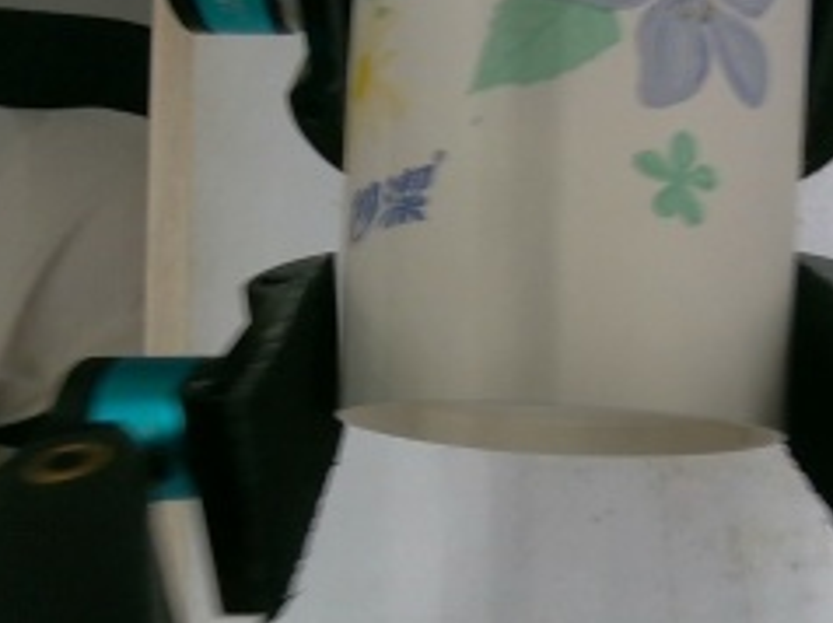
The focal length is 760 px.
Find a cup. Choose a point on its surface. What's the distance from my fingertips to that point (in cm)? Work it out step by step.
Where the fingertips would meet: pixel (555, 407), depth ~ 11.2 cm
Cup: pixel (575, 68), depth ~ 6.9 cm
Forward = object depth - fingertip depth = 6.9 - 11.2 = -4.3 cm
Right of the fingertips ~ -0.2 cm
Down from the fingertips ~ -3.4 cm
Distance = sqrt(forward**2 + right**2 + down**2) = sqrt((-4.3)**2 + (-0.2)**2 + (-3.4)**2) = 5.5 cm
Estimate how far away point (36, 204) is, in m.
0.363
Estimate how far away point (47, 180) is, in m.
0.367
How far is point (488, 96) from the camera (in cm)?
7.0
